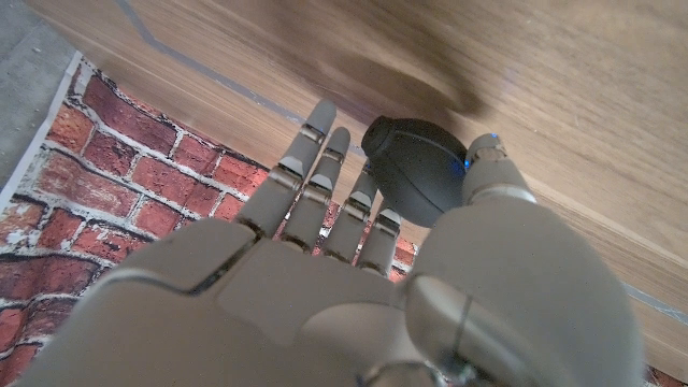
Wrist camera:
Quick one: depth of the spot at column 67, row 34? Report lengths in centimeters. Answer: 33.0
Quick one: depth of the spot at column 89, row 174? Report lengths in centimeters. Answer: 43.8
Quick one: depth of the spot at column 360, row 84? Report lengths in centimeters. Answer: 16.3
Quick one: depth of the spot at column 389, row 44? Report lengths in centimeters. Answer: 12.8
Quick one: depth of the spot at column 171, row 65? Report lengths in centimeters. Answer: 26.7
